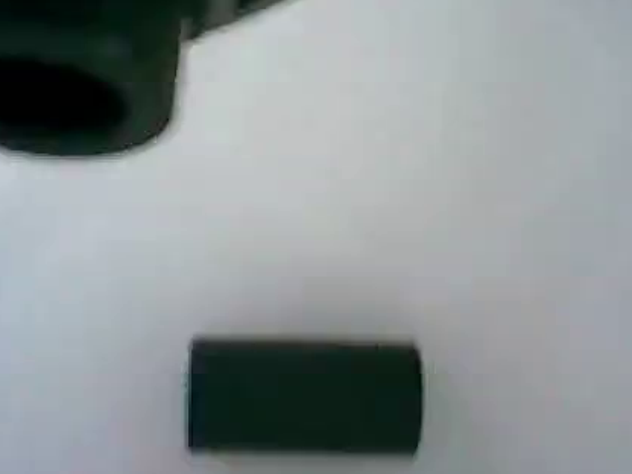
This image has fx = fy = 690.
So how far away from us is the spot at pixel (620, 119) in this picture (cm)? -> About 26.7 cm from the camera.
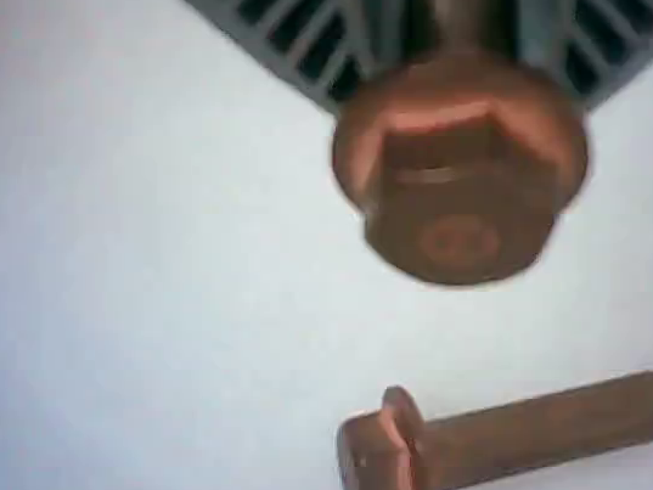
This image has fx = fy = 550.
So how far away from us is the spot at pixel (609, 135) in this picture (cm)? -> About 18.1 cm from the camera.
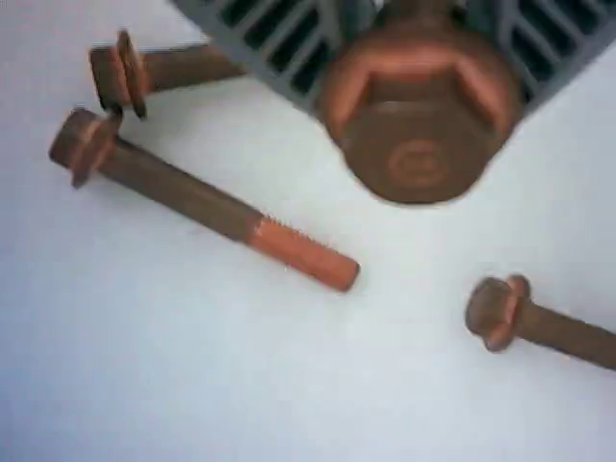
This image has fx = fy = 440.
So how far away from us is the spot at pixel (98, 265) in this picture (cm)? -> About 24.4 cm from the camera.
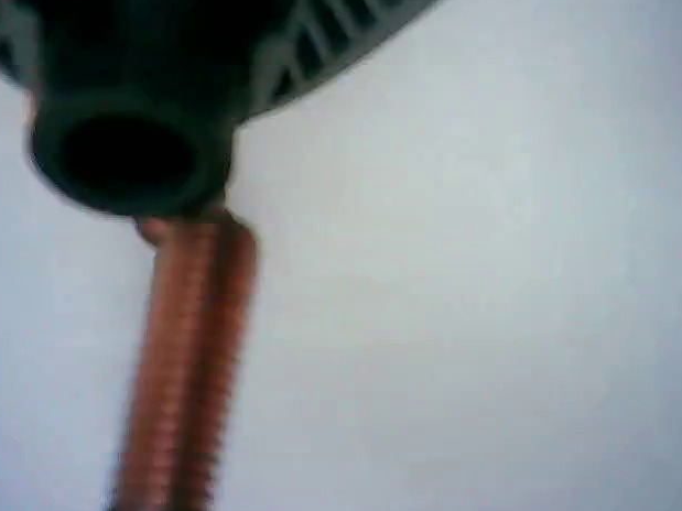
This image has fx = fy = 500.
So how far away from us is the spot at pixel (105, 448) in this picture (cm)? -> About 19.9 cm from the camera.
